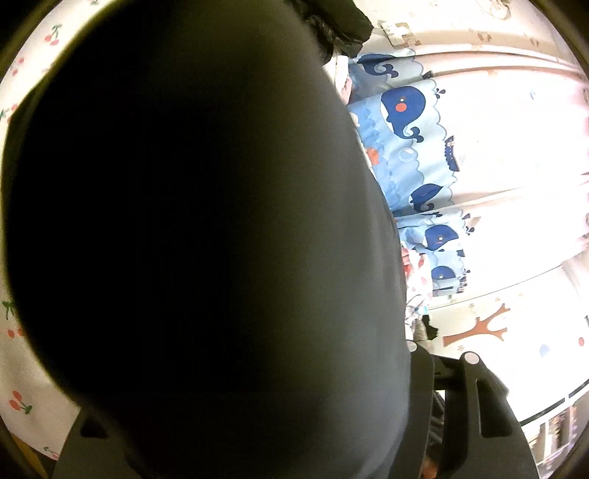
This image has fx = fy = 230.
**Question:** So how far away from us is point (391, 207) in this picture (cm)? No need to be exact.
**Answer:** 120 centimeters

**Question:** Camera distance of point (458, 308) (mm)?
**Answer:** 1574 millimeters

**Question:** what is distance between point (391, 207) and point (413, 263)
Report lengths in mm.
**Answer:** 375 millimeters

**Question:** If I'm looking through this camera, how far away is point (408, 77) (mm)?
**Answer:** 732 millimeters

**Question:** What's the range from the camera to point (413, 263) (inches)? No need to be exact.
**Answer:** 39 inches

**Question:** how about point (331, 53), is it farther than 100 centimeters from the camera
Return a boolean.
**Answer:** false

